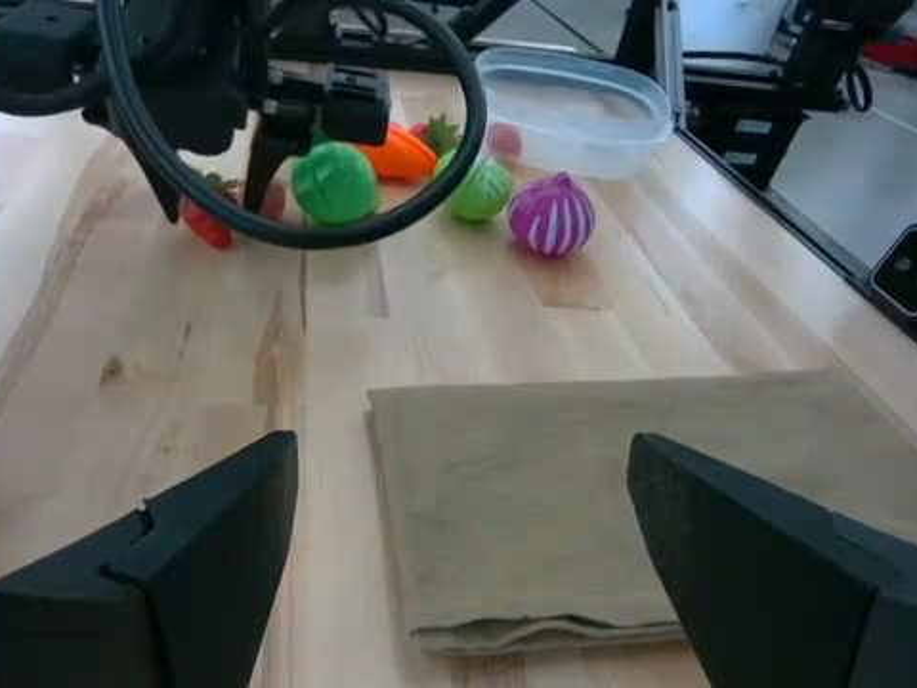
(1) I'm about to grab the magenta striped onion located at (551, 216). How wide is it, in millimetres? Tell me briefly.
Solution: Around 49 millimeters across.
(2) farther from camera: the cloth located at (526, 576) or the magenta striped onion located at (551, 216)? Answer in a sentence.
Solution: The magenta striped onion sits farther back.
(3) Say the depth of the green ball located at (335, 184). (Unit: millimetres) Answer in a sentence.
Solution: That's 358 millimeters.
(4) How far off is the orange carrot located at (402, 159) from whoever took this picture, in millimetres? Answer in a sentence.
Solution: That's 425 millimeters.
